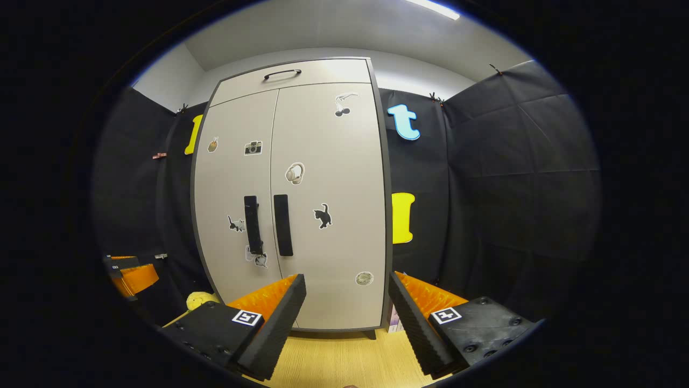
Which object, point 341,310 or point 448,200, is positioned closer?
point 341,310

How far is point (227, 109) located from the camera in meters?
0.35

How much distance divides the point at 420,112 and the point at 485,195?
0.76 metres

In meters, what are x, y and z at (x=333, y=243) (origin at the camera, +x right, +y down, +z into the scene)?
(-0.028, 0.114, 0.373)

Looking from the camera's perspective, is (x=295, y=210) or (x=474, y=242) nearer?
(x=295, y=210)

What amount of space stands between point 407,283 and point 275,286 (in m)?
0.11

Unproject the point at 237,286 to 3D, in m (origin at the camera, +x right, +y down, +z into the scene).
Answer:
(-0.319, 0.293, 0.367)

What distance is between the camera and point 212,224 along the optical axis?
35.7 cm

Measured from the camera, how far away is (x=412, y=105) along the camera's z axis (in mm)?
979

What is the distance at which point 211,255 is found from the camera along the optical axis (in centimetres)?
35.9

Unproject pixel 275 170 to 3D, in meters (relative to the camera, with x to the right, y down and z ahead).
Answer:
(-0.161, -0.072, 0.366)

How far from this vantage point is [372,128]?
0.37m

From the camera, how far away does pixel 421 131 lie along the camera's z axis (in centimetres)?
97.3

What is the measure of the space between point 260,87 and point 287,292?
559mm

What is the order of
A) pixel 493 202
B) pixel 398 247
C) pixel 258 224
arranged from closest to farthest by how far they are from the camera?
1. pixel 258 224
2. pixel 493 202
3. pixel 398 247

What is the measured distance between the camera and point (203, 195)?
0.35 metres

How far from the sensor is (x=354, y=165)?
1.220ft

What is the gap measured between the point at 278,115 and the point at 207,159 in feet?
0.79

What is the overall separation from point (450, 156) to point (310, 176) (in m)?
0.94

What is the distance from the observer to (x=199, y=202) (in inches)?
13.84

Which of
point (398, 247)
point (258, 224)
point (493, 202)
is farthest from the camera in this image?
point (398, 247)

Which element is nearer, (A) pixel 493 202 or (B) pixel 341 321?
(B) pixel 341 321
